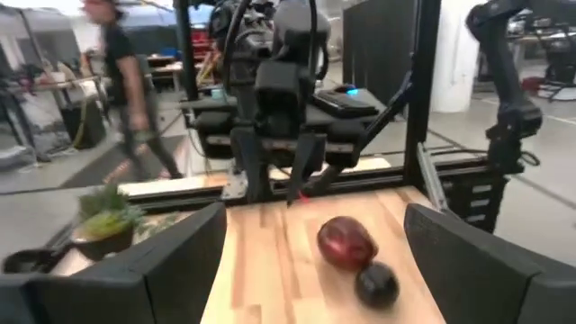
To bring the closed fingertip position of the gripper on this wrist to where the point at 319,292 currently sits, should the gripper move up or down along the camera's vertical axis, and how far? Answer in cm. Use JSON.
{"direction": "down", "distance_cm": 16.3}

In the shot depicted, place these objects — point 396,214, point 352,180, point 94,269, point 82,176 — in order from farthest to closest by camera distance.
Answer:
point 82,176 > point 352,180 > point 396,214 > point 94,269

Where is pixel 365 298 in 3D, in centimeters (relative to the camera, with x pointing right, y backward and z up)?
(9.7, -37.4, -17.2)

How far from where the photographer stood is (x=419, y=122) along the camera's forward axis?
0.622m

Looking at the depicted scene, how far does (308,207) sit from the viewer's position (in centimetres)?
62.5

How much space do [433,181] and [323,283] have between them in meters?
0.342

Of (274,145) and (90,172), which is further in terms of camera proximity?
(90,172)

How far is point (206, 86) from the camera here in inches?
44.56

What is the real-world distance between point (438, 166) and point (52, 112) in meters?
4.446

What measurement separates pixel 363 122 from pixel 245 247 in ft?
2.093

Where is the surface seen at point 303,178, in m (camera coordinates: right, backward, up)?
(0.014, -0.318, -0.015)

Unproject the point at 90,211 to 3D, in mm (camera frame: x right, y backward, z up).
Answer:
(-357, -515, -83)

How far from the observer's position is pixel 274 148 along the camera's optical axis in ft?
1.115

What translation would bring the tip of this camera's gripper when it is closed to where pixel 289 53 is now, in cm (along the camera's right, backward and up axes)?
(-1.1, -21.6, 14.4)

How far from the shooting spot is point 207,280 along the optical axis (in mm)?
88

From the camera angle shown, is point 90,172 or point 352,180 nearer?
point 352,180

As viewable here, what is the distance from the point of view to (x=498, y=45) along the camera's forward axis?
0.624 metres

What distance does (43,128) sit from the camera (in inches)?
140.37

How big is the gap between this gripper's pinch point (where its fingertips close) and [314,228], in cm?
45.8

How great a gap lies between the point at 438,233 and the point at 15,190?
366.5 centimetres

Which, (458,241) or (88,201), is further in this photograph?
(88,201)

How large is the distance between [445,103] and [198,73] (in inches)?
154.50

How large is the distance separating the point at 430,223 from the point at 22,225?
9.589 ft

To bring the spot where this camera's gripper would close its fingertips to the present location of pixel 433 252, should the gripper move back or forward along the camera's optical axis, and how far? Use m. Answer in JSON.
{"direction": "back", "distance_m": 0.021}

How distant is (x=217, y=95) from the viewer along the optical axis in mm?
1091

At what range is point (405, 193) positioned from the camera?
65.1cm

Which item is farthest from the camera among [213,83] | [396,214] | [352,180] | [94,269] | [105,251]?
[213,83]
